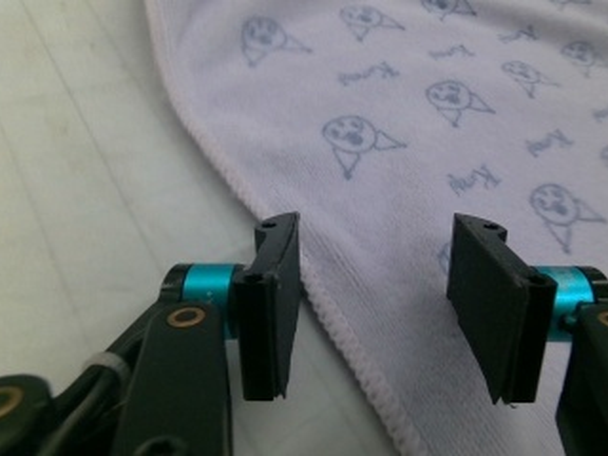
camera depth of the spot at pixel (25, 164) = 4.6 inches
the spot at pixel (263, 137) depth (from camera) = 4.9 inches
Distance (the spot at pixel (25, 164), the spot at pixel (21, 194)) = 0.4 inches
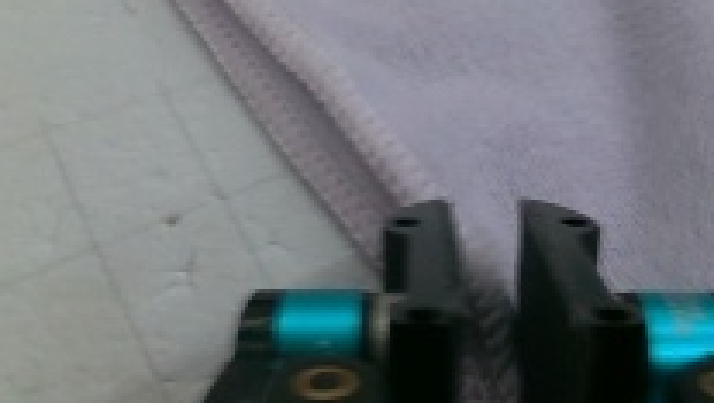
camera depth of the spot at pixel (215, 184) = 4.8 inches
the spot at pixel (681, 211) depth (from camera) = 4.5 inches
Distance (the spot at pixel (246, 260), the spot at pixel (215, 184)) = 0.6 inches
